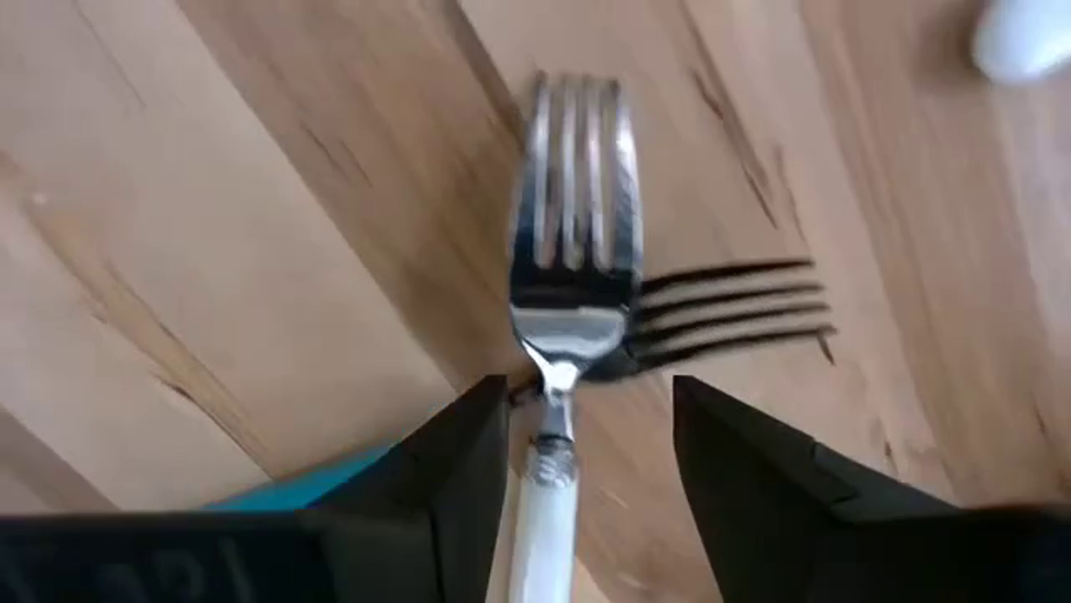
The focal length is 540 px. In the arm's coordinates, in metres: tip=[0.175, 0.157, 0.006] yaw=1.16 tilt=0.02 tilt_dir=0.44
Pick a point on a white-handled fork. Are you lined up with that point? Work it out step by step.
White-handled fork: pixel (564, 302)
Spot straight below the gripper: (594, 378)
Gap right in the image: about -0.006 m
Gap up in the image: about 0.019 m
Image right, in the arm's axes = (cos(yaw), sin(yaw)) = (cos(1.16), sin(1.16)) = (0.399, 0.917)
Image up, in the arm's axes = (-sin(yaw), cos(yaw)) = (-0.917, 0.399)
Move = gap right * image right + gap up * image up = -0.006 * (0.399, 0.917) + 0.019 * (-0.917, 0.399) = (-0.020, 0.002) m
Goal = tip + move = (0.175, 0.157) + (-0.020, 0.002) = (0.155, 0.159) m
Length of the move = sqrt((-0.020)^2 + 0.002^2) = 0.02010 m
Lined up (within 0.02 m)? 0.02010 >= 0.02, so no
